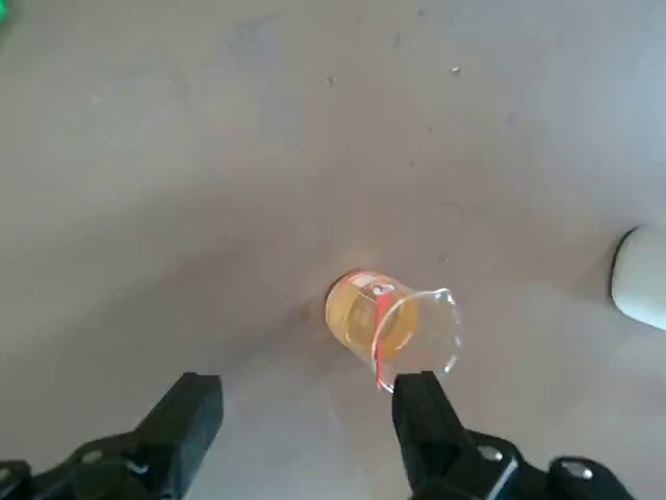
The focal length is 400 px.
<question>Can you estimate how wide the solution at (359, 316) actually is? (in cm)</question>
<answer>7.7 centimeters</answer>
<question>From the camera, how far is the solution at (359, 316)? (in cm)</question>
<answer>30.4 centimeters</answer>
